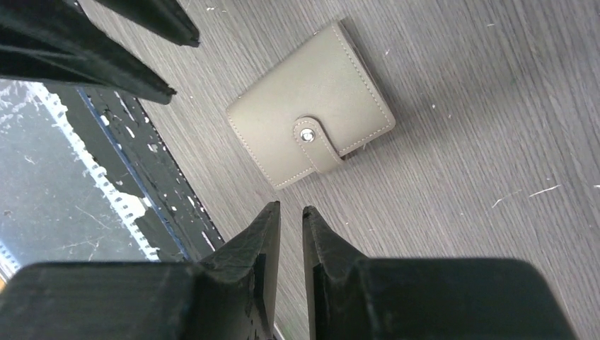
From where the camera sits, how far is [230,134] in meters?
0.261

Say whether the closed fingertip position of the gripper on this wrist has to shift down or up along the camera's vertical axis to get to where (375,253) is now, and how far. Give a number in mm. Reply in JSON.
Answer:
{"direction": "down", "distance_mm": 48}

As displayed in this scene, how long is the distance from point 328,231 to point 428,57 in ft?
0.452

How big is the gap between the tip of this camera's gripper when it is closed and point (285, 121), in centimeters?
8.3

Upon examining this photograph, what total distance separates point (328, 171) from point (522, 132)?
0.415ft

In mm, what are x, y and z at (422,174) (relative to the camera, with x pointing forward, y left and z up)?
(213, -88, 0)

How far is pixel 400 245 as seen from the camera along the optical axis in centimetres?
24.0

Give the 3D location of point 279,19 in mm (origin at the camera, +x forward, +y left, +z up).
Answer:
(209, 12, 106)

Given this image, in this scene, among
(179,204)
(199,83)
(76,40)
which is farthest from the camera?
(179,204)

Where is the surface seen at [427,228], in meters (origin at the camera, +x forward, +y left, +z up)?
(0.226, -0.097, -0.040)

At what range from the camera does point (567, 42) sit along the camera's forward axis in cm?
15.8

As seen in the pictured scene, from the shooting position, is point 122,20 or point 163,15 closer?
point 163,15

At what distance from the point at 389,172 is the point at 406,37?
90mm

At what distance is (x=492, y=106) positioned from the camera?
0.181 m

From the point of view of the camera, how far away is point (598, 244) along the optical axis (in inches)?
7.39

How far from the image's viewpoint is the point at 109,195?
1.159 feet

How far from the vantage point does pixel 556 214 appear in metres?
0.191

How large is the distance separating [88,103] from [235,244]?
303 mm

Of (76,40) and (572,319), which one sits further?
(572,319)

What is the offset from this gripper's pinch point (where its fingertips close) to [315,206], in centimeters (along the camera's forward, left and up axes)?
(10.7, -1.9, -0.9)

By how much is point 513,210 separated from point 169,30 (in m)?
0.228

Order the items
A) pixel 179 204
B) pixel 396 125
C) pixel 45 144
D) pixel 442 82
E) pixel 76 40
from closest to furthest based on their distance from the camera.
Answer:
pixel 76 40
pixel 442 82
pixel 396 125
pixel 179 204
pixel 45 144

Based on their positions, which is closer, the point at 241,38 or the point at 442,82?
the point at 442,82

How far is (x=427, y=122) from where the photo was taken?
7.81 inches

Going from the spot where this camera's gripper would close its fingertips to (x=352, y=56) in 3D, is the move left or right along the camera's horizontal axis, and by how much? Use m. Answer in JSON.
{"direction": "right", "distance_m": 0.036}

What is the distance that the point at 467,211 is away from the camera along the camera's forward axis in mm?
211

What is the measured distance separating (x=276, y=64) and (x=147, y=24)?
0.324 feet
